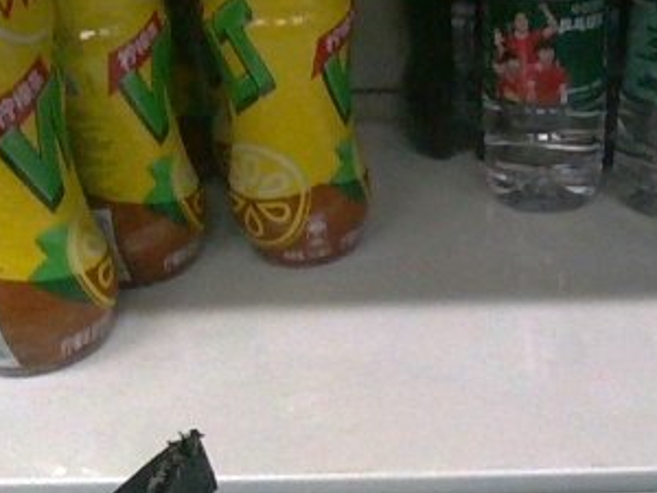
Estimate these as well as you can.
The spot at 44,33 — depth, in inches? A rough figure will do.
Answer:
Looks like 13 in.
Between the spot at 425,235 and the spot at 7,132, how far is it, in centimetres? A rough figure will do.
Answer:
They're about 20 cm apart.
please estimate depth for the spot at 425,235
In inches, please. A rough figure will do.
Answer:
Approximately 18 in.
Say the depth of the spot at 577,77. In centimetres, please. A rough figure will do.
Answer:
Depth: 42 cm.
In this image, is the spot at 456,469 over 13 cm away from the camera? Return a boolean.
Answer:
True
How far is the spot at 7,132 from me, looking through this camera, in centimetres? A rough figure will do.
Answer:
Its depth is about 33 cm.
